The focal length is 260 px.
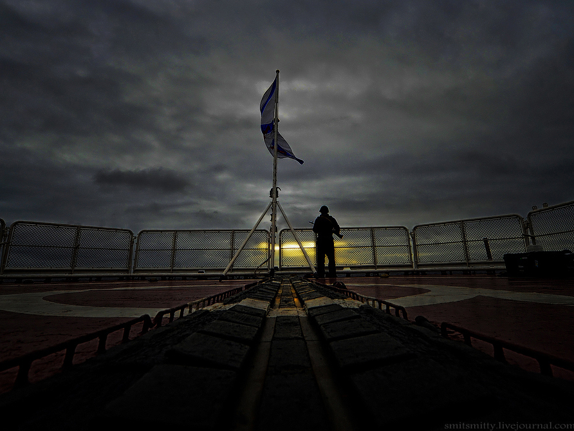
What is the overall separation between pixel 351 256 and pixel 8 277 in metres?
11.8

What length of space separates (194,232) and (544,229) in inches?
468

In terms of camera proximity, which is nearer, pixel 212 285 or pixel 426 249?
pixel 212 285

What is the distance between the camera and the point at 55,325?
181 centimetres

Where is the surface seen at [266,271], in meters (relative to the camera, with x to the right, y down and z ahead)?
(-0.82, 2.22, 10.24)

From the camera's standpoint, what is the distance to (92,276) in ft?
30.4

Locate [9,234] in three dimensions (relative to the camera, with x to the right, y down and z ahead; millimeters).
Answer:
(-9110, 636, 8494)

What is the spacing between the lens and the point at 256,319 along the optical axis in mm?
1305

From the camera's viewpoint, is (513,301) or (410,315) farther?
(513,301)

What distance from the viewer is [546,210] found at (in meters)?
7.65

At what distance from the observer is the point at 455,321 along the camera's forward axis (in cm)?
177

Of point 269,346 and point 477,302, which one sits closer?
point 269,346

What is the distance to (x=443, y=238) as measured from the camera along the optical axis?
34.2ft

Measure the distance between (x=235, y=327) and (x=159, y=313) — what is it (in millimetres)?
592

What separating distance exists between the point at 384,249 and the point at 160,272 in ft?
30.3

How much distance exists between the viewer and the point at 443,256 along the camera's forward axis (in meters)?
10.4

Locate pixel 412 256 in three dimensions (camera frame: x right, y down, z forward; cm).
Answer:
(526, 170, 1082)

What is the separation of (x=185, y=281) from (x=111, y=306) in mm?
6146

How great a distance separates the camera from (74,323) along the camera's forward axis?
185cm

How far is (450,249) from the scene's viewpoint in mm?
10318

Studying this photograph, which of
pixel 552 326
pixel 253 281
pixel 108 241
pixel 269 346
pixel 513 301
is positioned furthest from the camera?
pixel 108 241

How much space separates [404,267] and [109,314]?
35.5 feet

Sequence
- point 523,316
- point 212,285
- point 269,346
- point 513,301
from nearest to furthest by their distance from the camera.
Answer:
point 269,346 → point 523,316 → point 513,301 → point 212,285
